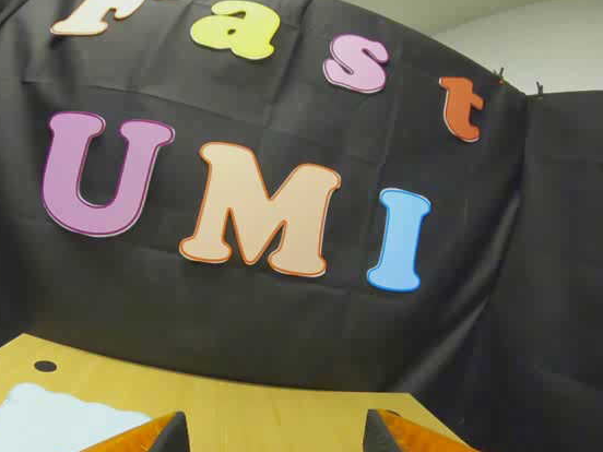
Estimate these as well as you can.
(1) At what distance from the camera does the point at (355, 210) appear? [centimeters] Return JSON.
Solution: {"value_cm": 82.4}
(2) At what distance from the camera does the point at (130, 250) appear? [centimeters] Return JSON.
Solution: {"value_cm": 68.1}
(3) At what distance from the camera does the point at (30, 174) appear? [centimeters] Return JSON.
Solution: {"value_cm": 60.6}
